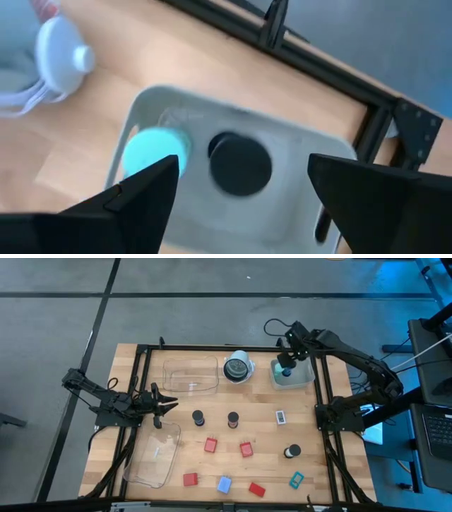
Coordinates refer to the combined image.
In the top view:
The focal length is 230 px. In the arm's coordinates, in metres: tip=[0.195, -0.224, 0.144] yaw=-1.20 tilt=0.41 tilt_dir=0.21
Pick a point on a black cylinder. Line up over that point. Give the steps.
Black cylinder: at (240, 163)
Going straight down, the gripper lands at: (234, 155)
Offset right in the image ≈ 0.004 m
Offset up in the image ≈ -0.006 m
Image right, in the arm's axes = (cos(yaw), sin(yaw)) = (cos(-1.20), sin(-1.20)) = (0.362, -0.932)
Image up, in the arm's axes = (-sin(yaw), cos(yaw)) = (0.932, 0.362)
Move = offset right · image right + offset up · image up = 0.004 · (0.362, -0.932) + (-0.006) · (0.932, 0.362) = (-0.004, -0.006) m
Target = tip + move = (0.195, -0.224) + (-0.004, -0.006) = (0.191, -0.230) m
Length of the move = √((-0.004)² + (-0.006)²) = 0.007 m
Already lined up (within 0.02 m)? 0.007 < 0.02, so yes
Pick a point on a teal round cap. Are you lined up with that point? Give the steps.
Teal round cap: at (154, 153)
Going straight down, the gripper lands at: (234, 155)
Offset right in the image ≈ -0.056 m
Offset up in the image ≈ 0.001 m
Image right, in the arm's axes = (cos(yaw), sin(yaw)) = (cos(-1.20), sin(-1.20)) = (0.362, -0.932)
Image up, in the arm's axes = (-sin(yaw), cos(yaw)) = (0.932, 0.362)
Move = offset right · image right + offset up · image up = -0.056 · (0.362, -0.932) + 0.001 · (0.932, 0.362) = (-0.019, 0.053) m
Target = tip + move = (0.195, -0.224) + (-0.019, 0.053) = (0.176, -0.171) m
Length of the move = √((-0.019)² + 0.053²) = 0.056 m
Lined up (within 0.02 m)? 0.056 ≥ 0.02, so no
